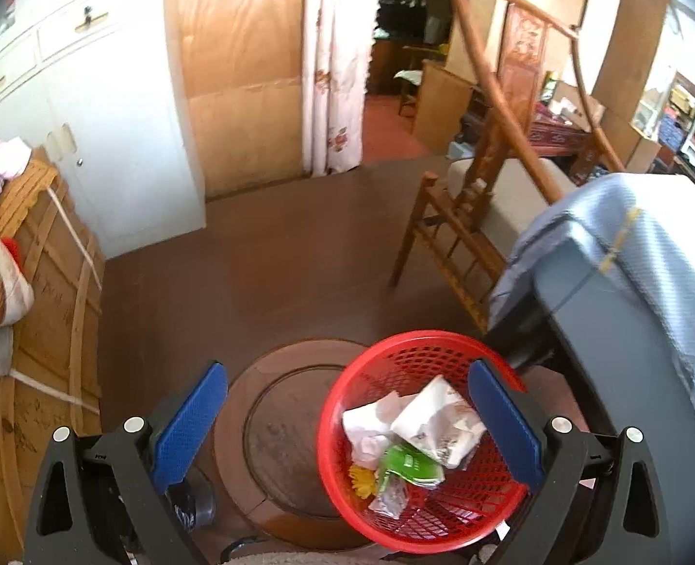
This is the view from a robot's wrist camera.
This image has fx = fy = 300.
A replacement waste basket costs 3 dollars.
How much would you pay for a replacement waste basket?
3 dollars

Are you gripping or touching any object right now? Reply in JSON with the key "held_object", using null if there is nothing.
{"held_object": null}

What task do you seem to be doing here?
It looks like throwing rubbish into a bin, or picking it out.

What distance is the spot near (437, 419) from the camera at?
26.1 centimeters

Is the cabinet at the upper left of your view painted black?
No, that cabinet is white.

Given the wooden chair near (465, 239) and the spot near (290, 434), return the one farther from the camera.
the wooden chair

